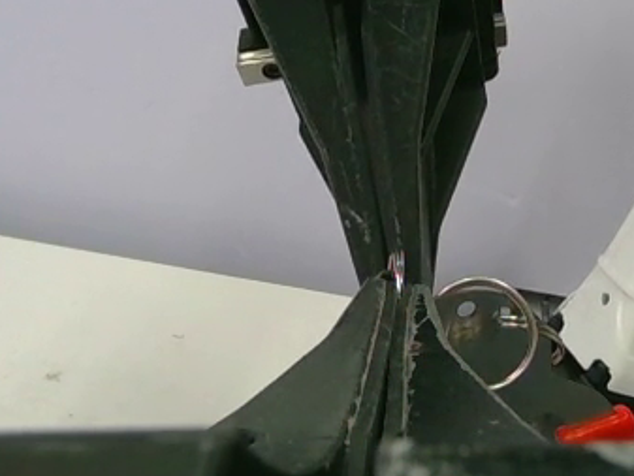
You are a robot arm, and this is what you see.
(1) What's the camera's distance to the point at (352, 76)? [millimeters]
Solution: 166mm
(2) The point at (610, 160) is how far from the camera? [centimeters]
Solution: 65.9cm
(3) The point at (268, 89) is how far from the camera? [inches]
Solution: 27.9in
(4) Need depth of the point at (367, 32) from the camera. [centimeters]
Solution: 16.0cm
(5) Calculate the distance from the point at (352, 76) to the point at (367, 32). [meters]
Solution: 0.011m
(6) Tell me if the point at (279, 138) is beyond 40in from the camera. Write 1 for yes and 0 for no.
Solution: 0
